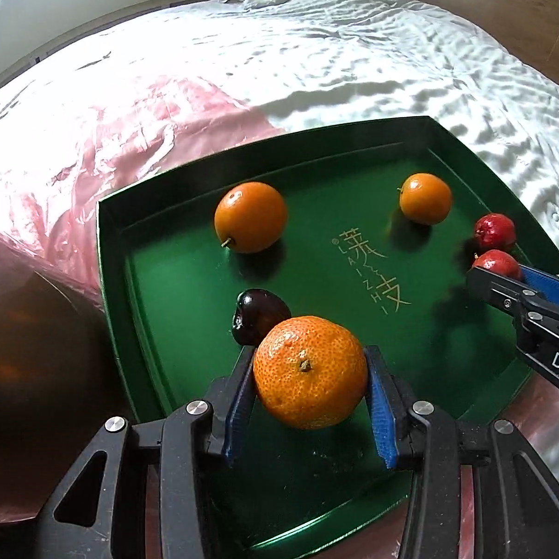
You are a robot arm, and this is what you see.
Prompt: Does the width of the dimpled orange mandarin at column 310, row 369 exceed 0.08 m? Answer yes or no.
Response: no

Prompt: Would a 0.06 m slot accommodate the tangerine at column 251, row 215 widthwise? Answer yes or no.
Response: yes

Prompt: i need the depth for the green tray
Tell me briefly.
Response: Approximately 0.173 m.

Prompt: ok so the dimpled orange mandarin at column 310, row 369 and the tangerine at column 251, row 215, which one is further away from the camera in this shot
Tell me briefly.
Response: The tangerine, by depth.

